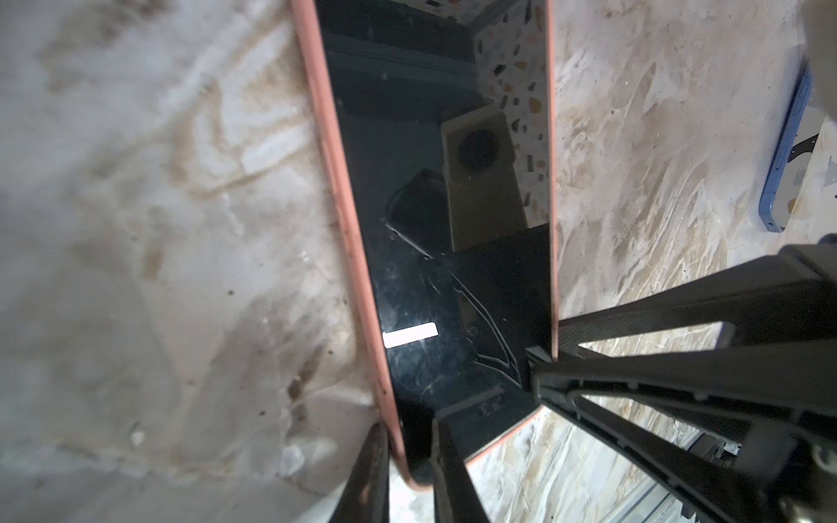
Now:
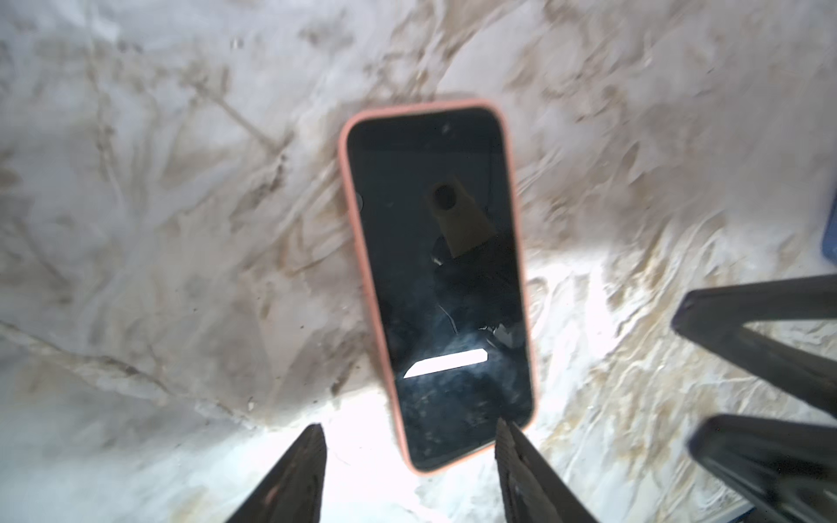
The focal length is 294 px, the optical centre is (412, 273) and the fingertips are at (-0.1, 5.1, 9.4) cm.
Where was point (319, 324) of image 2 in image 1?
[263, 286]
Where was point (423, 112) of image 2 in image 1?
out of view
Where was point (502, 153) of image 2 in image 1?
[545, 36]
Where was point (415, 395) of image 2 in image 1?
[419, 384]
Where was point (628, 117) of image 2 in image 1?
[650, 27]
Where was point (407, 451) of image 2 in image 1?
[406, 462]
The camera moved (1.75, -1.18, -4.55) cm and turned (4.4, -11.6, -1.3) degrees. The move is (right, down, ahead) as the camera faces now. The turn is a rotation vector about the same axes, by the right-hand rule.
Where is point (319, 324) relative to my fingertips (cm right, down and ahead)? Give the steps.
In image 1: (263, 286)
Lens distortion: small, but non-square pixels can throw off triangulation
Depth by eye ~ 12.4 cm
Right of the camera ~ -3.9 cm
Down from the camera ~ 2.0 cm
Offset = (right, down, depth) - fingertips = (-3.9, 2.0, 12.4) - (-0.1, 5.1, 9.4) = (-3.8, -3.1, 3.0) cm
Between the fingers? no
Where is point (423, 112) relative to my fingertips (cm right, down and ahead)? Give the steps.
In image 1: out of view, so can't triangulate
Depth by eye ~ 11.7 cm
Right of the camera ~ 0.4 cm
Down from the camera ~ -6.0 cm
Offset = (right, down, depth) - fingertips = (0.4, -6.0, 11.7) - (-0.1, 5.1, 9.4) = (0.5, -11.1, 2.3) cm
Between the fingers? no
